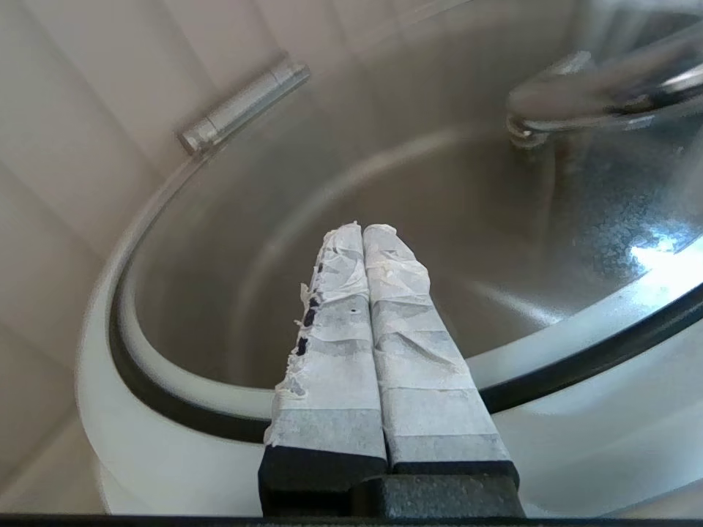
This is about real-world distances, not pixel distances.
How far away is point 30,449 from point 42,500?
0.037 meters

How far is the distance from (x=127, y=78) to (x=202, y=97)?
0.059 meters

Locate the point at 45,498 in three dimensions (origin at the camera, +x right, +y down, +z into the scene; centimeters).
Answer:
(-21.2, 16.3, 30.9)

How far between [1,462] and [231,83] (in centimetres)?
32.7

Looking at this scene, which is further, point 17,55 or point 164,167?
point 164,167

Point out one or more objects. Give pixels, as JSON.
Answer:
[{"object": "bar handle", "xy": [621, 88]}]

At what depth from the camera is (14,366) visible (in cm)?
30.5

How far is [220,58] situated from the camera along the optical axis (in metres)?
0.361

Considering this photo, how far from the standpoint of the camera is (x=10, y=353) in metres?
0.301

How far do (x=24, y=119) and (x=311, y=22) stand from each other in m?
0.250

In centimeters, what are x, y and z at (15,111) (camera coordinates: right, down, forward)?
(-20.3, -9.2, 27.1)

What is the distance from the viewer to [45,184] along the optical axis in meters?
0.294

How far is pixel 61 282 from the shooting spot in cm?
31.6

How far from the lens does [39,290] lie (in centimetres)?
30.6

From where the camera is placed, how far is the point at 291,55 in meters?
0.407

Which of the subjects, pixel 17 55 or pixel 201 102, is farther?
pixel 201 102

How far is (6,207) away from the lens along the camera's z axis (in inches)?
11.06
